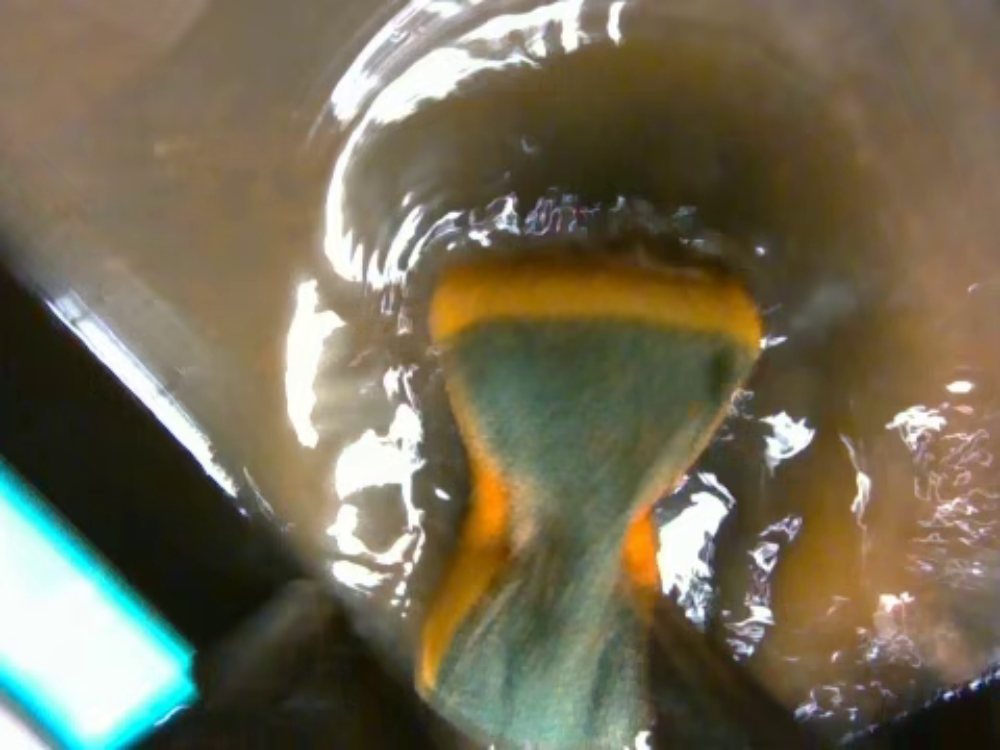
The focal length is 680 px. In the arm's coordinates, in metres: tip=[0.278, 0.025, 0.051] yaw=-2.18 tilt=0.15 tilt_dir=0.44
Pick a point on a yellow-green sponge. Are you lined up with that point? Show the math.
Yellow-green sponge: pixel (582, 451)
Going straight down, the gripper lands at: (500, 519)
Error right in the image ≈ 0.013 m
Error up in the image ≈ 0.015 m
Image right, in the arm's axes = (cos(yaw), sin(yaw)) = (cos(-2.18), sin(-2.18)) = (-0.572, -0.820)
Image up, in the arm's axes = (-sin(yaw), cos(yaw)) = (0.820, -0.572)
Move = error right · image right + error up · image up = 0.013 · (-0.572, -0.820) + 0.015 · (0.820, -0.572) = (0.005, -0.019) m
Goal = tip + move = (0.278, 0.025) + (0.005, -0.019) = (0.283, 0.006) m
Length of the move = √(0.005² + (-0.019)²) = 0.01965 m
Lined up (within 0.02 m)? 0.01965 < 0.02, so yes
